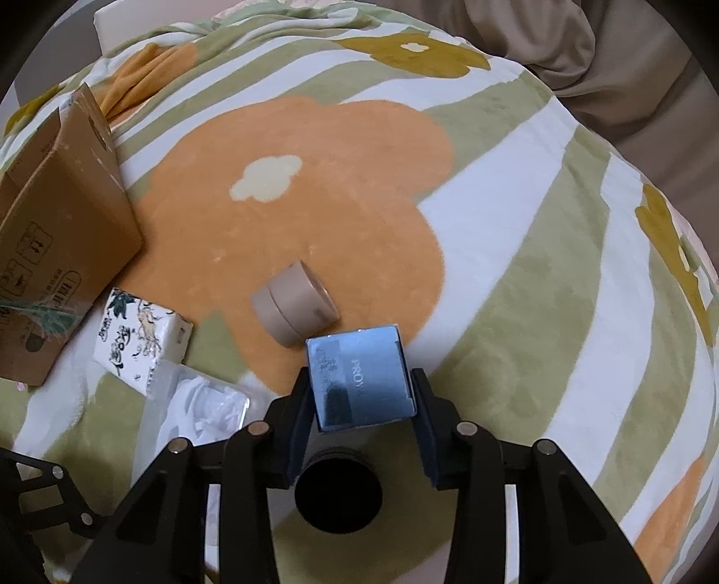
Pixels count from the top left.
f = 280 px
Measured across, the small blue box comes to 3.6 centimeters.
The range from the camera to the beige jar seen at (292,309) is 11.5 centimeters.
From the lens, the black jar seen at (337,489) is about 9.0 centimeters away.
